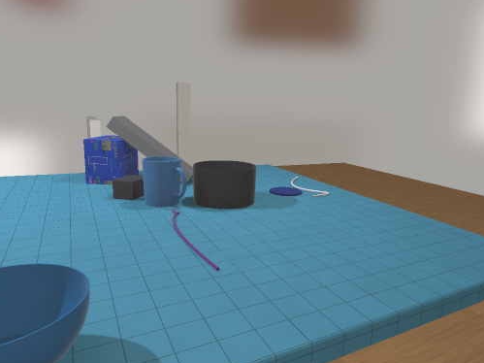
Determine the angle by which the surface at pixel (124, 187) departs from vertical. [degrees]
0
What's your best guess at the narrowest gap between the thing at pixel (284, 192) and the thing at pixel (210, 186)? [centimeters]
7
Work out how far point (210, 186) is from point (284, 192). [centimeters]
23
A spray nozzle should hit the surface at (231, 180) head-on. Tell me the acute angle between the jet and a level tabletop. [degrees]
0
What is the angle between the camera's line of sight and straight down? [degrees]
78
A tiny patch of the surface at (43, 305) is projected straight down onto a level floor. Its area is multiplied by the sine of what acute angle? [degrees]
31
